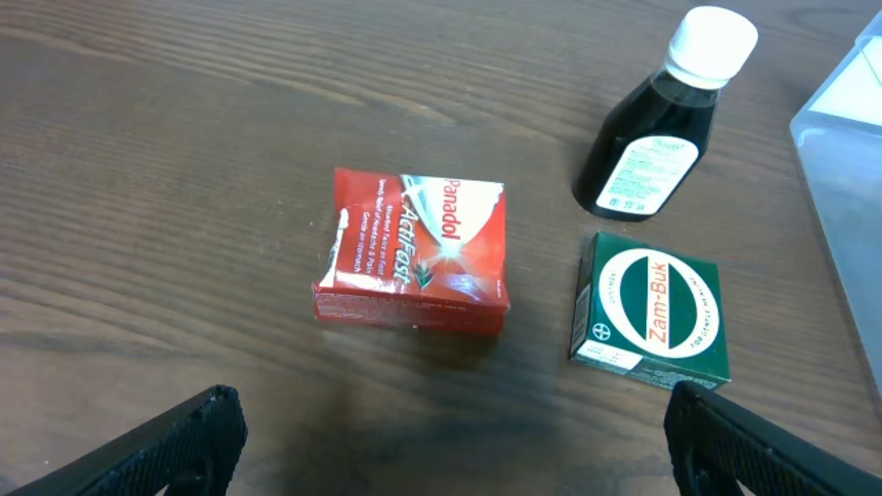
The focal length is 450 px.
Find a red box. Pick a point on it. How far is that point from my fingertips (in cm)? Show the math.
Where the fingertips would meet: at (440, 407), depth ~ 9.5 cm
Red box: at (415, 274), depth ~ 19.2 cm
Forward = object depth - fingertip depth = 19.2 - 9.5 = 9.7 cm
Right of the fingertips ~ -1.2 cm
Down from the fingertips ~ -2.3 cm
Straight-line distance = sqrt(forward**2 + right**2 + down**2) = sqrt(9.7**2 + (-1.2)**2 + (-2.3)**2) = 10.0 cm
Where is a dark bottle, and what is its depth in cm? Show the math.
Pixel: (651, 143)
Edges: (635, 90), (706, 145)
Size in pixels = sqrt((706 - 635)**2 + (145 - 90)**2) = 90 px
True size ~ 4.3 cm
Distance from the camera = focal length * true size / size in pixels = 450 * 4.3 / 90 = 21.5 cm
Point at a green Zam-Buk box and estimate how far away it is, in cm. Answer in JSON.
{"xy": [648, 317], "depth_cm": 19.8}
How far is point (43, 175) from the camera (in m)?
0.240
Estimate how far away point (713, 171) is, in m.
0.294
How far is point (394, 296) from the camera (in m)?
0.189
